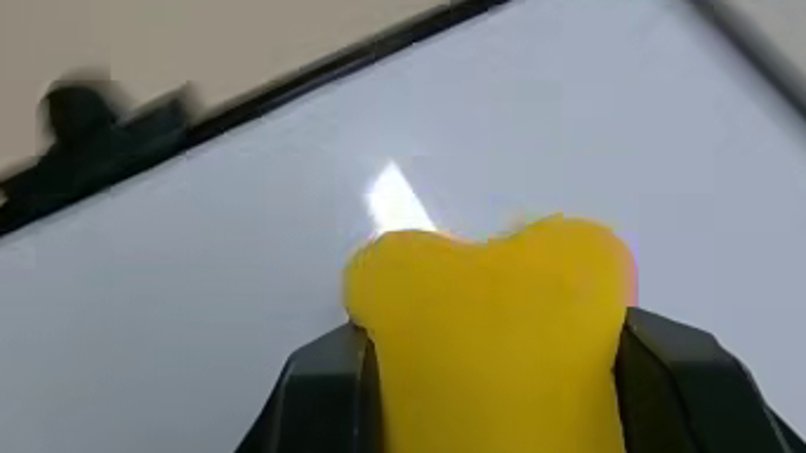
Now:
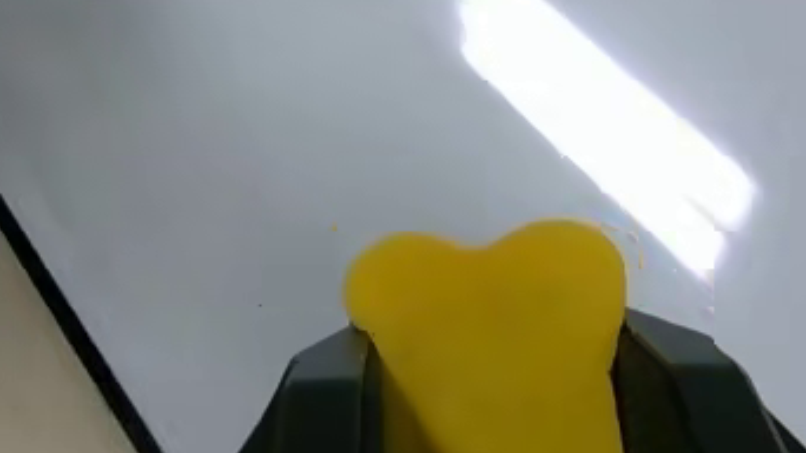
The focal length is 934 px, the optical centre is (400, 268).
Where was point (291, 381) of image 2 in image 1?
on the gripper
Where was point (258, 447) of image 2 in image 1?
on the gripper
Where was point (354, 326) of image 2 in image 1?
on the gripper
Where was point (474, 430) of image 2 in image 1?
moved
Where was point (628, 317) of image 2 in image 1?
on the gripper
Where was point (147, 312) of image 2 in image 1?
out of view
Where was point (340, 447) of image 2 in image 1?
on the gripper
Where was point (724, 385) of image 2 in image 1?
on the gripper
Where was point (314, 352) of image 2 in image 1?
on the gripper
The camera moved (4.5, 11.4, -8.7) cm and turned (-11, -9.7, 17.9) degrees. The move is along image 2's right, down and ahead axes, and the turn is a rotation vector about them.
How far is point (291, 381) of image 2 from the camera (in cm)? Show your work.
Same point in image 1: it moves with the camera, so can't triangulate
Depth ≈ 8.6 cm
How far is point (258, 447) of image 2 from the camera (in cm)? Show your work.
Same point in image 1: it moves with the camera, so can't triangulate
Depth ≈ 8.0 cm
